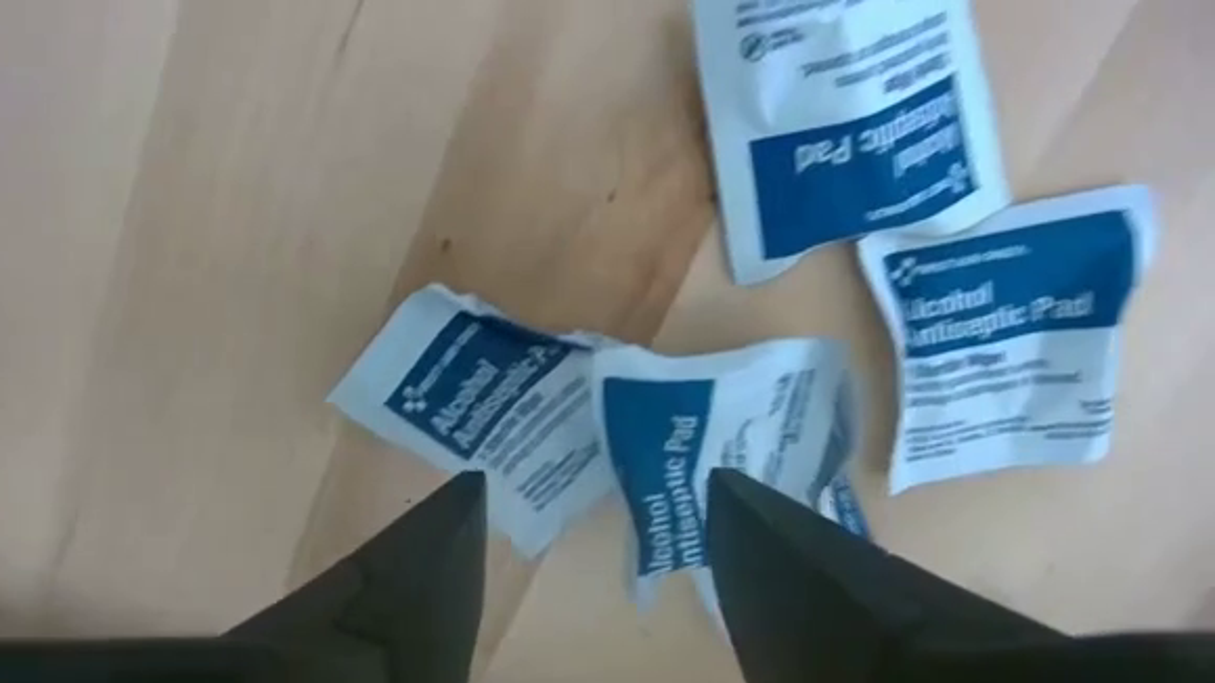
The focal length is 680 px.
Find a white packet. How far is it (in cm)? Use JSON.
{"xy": [845, 80], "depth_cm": 10.0}
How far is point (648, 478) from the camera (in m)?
0.118
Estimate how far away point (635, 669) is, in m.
0.152
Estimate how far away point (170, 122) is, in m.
0.112
